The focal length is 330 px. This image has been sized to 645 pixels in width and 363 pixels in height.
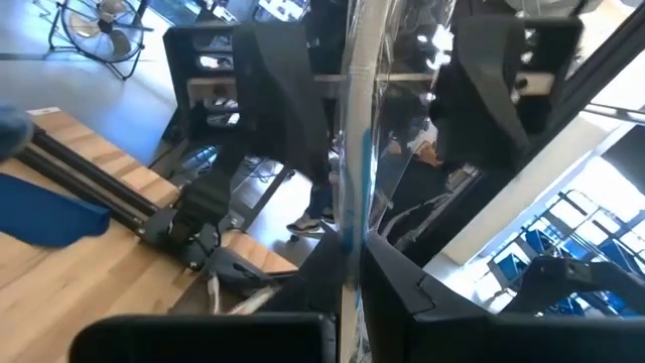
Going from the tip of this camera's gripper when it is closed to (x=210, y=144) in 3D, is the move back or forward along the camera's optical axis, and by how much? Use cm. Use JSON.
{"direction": "forward", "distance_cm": 6.1}

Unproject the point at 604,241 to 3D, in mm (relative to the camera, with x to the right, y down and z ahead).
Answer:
(3078, 625, 3553)

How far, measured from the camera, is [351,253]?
0.095 meters

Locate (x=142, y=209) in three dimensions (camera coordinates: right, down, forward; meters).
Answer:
(-0.350, 0.047, 0.625)

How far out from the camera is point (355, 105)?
8.6 centimetres

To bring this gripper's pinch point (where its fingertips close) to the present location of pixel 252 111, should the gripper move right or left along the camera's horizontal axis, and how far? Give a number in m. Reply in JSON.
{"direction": "left", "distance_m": 0.042}

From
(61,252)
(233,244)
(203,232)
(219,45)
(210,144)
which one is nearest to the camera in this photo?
(219,45)

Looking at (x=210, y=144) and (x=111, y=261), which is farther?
(x=111, y=261)

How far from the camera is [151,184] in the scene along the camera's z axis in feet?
2.359

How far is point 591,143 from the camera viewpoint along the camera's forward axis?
363.9 centimetres

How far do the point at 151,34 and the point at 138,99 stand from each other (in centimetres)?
104.0

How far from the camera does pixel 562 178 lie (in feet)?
12.669

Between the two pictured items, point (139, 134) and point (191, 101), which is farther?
point (139, 134)

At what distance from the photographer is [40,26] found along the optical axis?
2.634 metres

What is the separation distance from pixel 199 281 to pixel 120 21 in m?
3.094

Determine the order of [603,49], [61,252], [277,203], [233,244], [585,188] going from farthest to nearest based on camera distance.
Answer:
[585,188]
[277,203]
[233,244]
[61,252]
[603,49]

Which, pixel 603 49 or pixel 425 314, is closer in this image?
pixel 425 314

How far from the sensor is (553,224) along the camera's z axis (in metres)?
3.909

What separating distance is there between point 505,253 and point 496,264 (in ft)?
0.615

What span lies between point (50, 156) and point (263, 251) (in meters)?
0.453

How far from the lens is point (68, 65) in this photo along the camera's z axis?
245.6 centimetres

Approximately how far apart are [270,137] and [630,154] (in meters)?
4.785

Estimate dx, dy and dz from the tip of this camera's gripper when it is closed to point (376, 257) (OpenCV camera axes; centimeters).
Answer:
(0.3, 0.0, -2.6)

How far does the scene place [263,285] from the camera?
0.601 meters

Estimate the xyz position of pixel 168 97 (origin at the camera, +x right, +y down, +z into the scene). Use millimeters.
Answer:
(-1484, -832, 3095)

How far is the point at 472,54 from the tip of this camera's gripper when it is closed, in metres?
0.087

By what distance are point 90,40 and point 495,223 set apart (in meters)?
4.670
